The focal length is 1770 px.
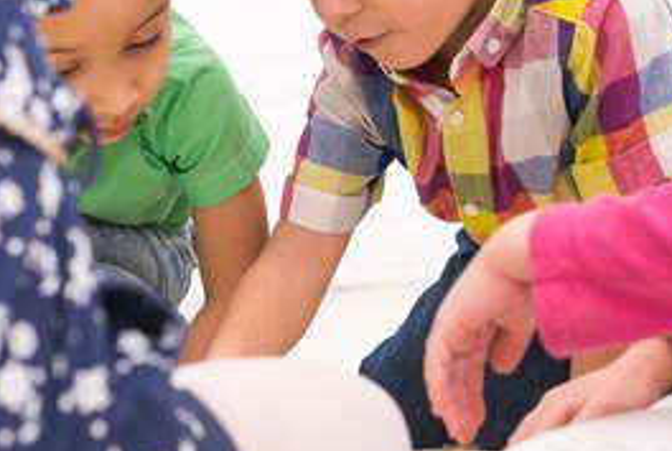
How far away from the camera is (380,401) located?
0.91 m

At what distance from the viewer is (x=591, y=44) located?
1.36m

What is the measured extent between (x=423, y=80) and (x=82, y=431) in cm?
77

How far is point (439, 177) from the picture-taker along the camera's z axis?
1.48 metres

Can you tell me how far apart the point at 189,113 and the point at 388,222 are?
144cm

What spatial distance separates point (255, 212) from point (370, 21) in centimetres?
31

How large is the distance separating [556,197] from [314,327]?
1.11 meters

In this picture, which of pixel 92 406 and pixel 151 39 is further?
pixel 151 39

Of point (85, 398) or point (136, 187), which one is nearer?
point (85, 398)

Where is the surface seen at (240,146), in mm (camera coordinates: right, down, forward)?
(-84, -69, 1561)

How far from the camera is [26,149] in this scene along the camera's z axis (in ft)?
2.30

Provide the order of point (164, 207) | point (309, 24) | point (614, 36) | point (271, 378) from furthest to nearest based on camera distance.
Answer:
point (309, 24), point (164, 207), point (614, 36), point (271, 378)

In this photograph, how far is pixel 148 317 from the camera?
811 mm

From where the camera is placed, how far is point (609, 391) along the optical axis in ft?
3.67

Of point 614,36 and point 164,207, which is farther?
point 164,207

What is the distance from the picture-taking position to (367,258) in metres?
2.95

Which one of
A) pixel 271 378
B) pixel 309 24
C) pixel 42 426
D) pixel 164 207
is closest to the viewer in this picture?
pixel 42 426

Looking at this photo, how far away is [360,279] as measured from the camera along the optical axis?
295 cm

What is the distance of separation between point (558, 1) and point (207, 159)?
1.16 feet

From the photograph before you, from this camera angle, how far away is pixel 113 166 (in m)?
1.57

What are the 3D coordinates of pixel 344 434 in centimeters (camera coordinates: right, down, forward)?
(0, 10, 86)

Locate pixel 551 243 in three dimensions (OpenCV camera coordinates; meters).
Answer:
(0.11, 0.01, 0.87)

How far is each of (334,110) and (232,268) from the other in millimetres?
189
